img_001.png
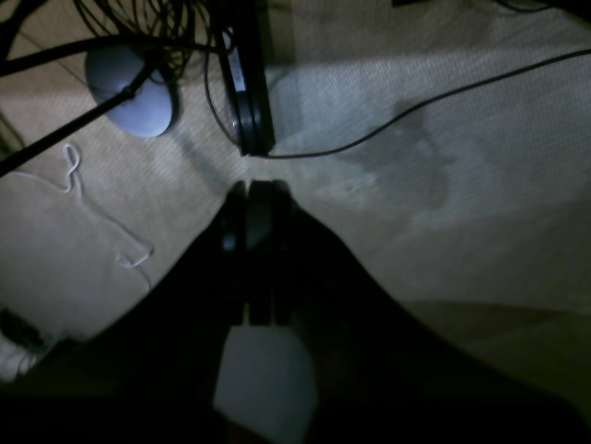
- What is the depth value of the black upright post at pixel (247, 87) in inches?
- 23.7 inches.
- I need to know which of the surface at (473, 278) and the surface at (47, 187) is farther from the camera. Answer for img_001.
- The surface at (47, 187).
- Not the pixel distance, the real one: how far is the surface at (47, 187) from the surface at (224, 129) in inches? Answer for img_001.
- 27.4 inches.
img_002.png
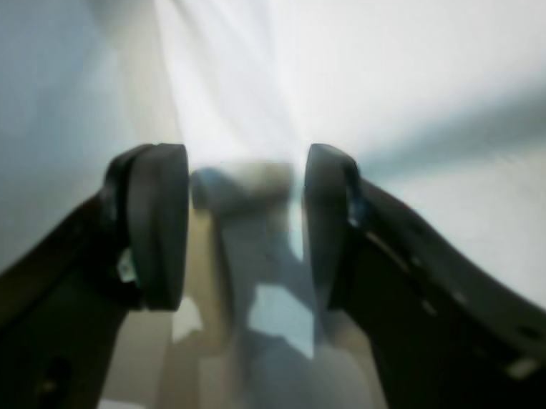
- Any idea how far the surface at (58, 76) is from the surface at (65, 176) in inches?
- 1.7 inches.
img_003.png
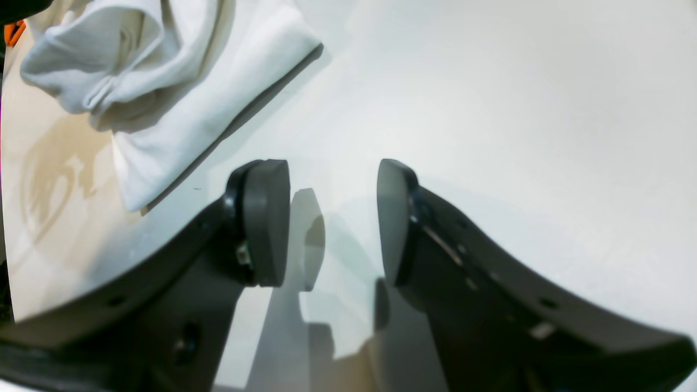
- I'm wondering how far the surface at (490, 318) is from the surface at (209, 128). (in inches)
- 6.5 inches.
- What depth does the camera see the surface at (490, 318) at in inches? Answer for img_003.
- 2.2 inches.
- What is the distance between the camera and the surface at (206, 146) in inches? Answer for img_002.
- 5.9 inches.
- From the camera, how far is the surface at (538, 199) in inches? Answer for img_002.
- 5.3 inches.
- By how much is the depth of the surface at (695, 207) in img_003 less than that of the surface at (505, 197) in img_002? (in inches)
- 1.9 inches.
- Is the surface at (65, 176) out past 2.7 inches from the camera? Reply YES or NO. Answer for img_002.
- YES.
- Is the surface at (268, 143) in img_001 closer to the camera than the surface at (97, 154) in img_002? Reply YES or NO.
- NO.
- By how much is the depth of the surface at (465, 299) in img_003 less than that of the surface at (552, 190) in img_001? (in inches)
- 22.5 inches.
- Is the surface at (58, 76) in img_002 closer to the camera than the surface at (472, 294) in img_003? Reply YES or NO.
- NO.
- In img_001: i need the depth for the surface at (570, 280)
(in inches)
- 29.7 inches.
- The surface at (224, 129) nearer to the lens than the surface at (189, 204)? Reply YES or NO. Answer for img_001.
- YES.
